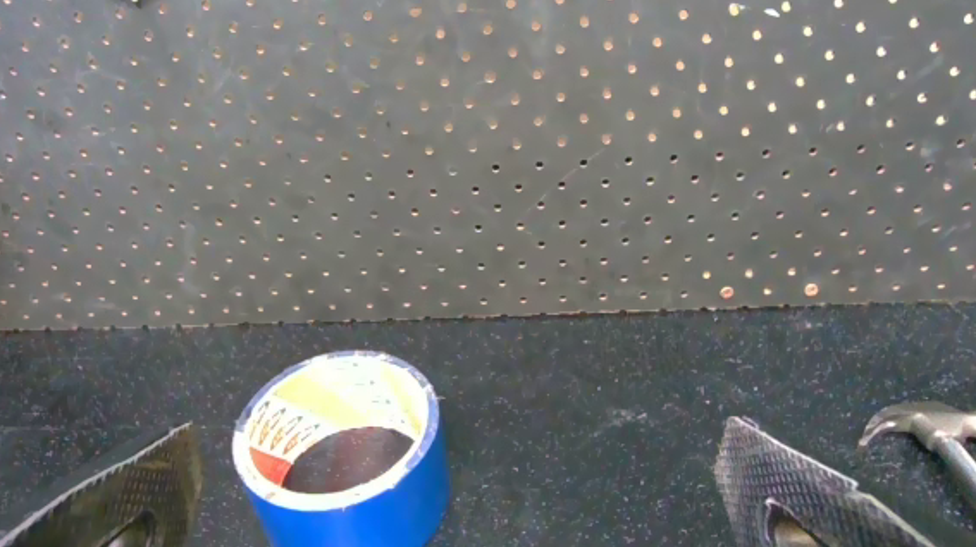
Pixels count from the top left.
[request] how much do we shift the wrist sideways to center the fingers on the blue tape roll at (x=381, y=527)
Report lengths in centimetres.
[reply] left: 3.2 centimetres
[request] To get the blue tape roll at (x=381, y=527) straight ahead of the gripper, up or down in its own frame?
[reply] down
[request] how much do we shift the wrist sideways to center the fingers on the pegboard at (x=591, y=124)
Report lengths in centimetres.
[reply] right: 6.9 centimetres
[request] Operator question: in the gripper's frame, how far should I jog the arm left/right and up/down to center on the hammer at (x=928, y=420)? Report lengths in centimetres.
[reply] right: 21.3 centimetres, down: 11.4 centimetres
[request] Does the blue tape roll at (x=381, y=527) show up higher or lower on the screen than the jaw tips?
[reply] lower
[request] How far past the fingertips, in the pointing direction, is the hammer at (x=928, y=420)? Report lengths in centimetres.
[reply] 12.1 centimetres
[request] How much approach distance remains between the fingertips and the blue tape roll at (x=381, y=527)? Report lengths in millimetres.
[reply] 69 millimetres
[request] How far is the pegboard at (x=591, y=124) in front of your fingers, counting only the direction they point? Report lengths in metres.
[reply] 0.242 metres
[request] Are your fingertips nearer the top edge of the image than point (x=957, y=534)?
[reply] yes
